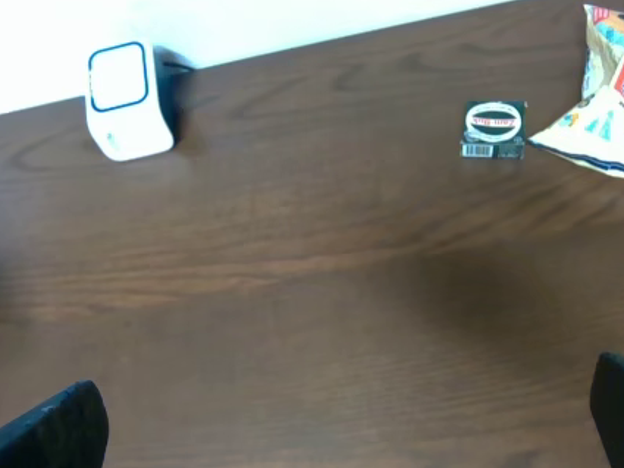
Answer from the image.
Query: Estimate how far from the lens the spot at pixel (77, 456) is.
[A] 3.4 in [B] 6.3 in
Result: A
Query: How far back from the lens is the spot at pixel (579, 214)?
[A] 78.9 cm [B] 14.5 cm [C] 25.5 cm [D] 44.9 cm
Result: D
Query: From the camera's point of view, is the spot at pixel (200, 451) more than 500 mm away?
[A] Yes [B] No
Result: B
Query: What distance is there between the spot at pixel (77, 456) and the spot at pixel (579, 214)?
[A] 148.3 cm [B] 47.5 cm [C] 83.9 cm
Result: B
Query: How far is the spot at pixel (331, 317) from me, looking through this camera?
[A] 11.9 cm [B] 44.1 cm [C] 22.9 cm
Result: B
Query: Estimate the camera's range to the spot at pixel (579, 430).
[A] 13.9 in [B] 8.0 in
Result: A
